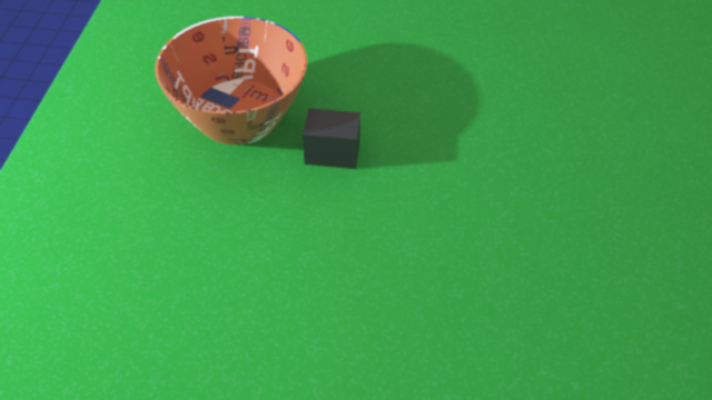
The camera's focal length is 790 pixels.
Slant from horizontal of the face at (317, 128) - 0°
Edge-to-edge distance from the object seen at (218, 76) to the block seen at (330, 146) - 1 centimeter
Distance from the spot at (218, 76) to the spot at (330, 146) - 10 centimeters
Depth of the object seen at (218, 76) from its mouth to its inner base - 4 centimeters
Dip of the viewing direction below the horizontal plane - 49°
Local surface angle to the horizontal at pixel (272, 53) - 66°
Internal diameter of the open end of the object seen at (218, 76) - 8 centimeters
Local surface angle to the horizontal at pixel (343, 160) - 90°
